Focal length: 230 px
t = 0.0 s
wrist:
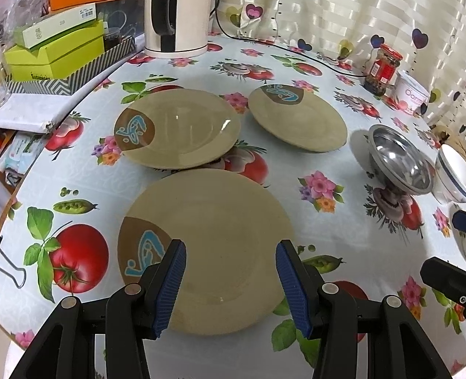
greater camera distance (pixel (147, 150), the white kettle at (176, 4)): white kettle at (176, 4)
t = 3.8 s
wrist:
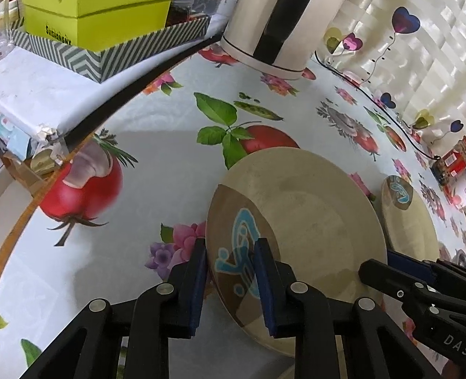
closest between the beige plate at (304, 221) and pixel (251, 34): beige plate at (304, 221)
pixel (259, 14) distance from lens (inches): 8.7
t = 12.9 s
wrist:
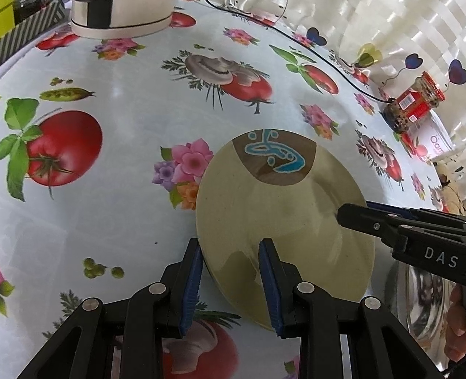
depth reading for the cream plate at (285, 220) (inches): 6.1
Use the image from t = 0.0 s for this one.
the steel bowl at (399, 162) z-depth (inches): 11.2
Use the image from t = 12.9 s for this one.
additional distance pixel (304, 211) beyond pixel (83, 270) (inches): 2.3
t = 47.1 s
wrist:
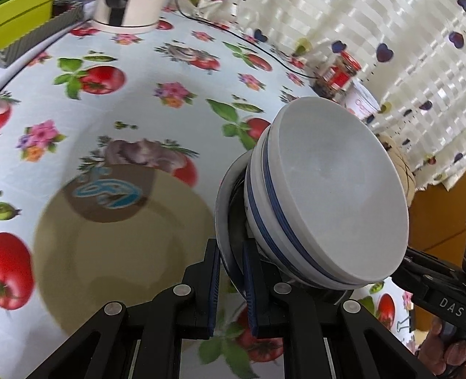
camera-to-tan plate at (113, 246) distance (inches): 5.7
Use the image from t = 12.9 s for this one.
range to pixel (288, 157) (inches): 6.7
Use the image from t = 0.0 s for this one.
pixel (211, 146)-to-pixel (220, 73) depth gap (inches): 5.1
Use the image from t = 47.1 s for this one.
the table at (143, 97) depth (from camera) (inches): 9.8
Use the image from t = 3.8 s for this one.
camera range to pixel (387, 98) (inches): 16.8
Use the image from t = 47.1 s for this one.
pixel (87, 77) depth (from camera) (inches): 8.8
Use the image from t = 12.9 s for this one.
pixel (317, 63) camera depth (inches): 12.9
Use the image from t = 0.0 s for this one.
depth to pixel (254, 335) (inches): 5.8
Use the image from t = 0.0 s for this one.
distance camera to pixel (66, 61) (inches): 10.8
